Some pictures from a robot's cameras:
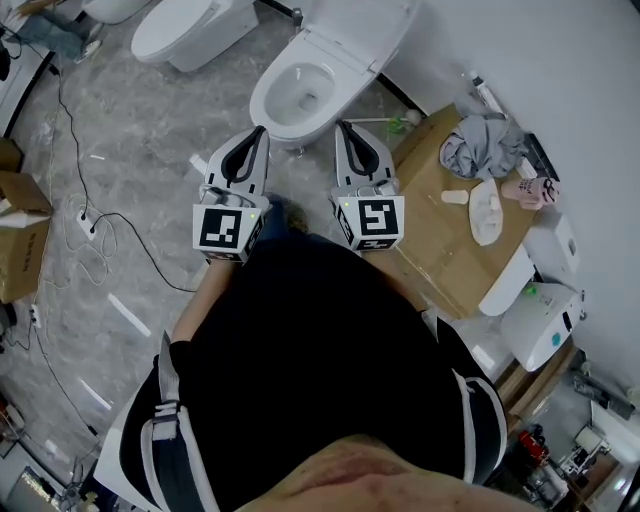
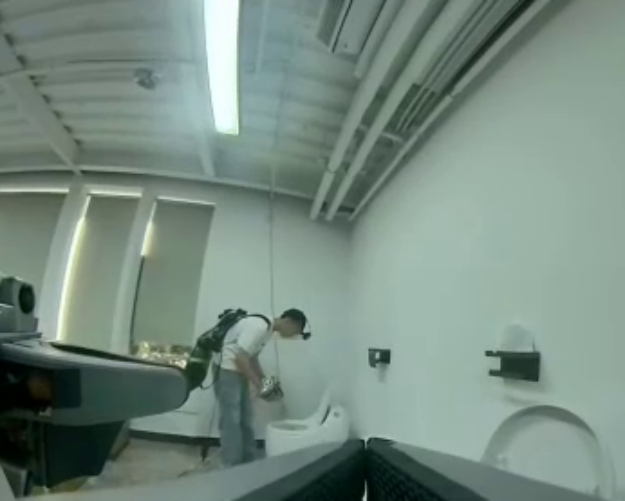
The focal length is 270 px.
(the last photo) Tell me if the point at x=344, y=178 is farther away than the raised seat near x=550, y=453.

Yes.

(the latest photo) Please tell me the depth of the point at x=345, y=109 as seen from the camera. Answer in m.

2.22 m.

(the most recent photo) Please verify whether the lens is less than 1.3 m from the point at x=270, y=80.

No.

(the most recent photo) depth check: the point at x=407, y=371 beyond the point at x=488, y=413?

Yes.

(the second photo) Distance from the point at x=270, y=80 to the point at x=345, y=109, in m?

0.64 m.

